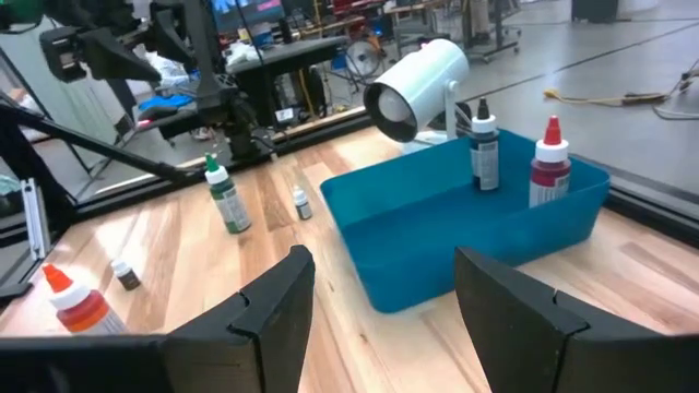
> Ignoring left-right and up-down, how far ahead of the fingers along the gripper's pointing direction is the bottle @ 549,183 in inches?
9.0
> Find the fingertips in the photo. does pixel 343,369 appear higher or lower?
lower
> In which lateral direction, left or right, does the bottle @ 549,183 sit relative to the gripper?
right
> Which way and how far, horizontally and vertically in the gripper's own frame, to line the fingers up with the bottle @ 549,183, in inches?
right 7.2, down 2.0
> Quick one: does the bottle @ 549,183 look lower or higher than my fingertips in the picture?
higher
